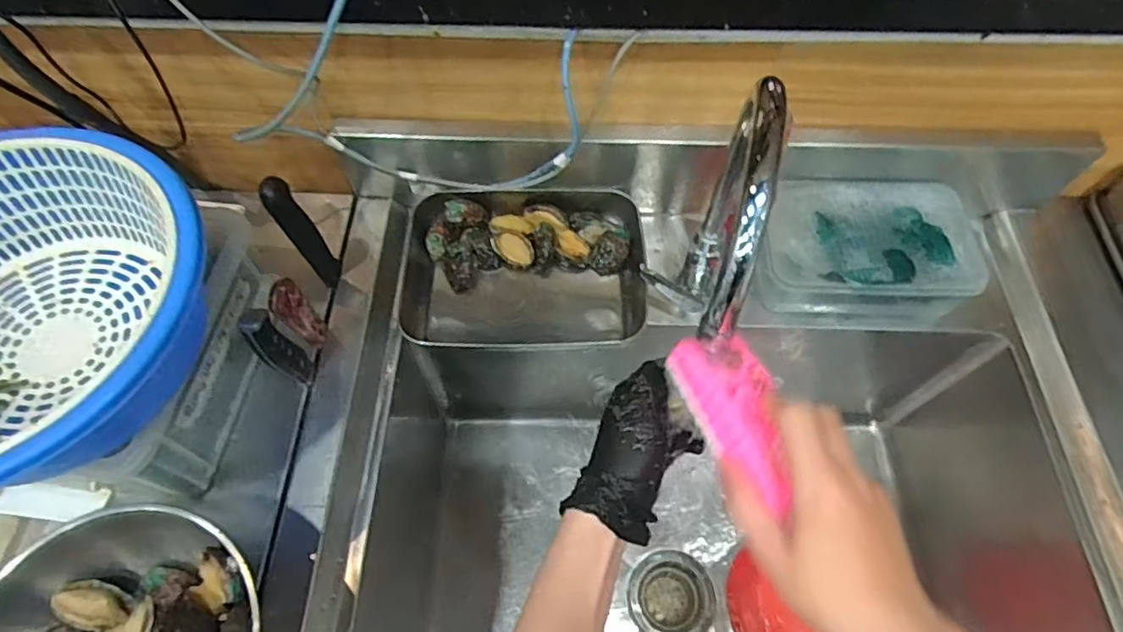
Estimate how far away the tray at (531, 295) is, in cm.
69.7
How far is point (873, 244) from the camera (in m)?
0.636
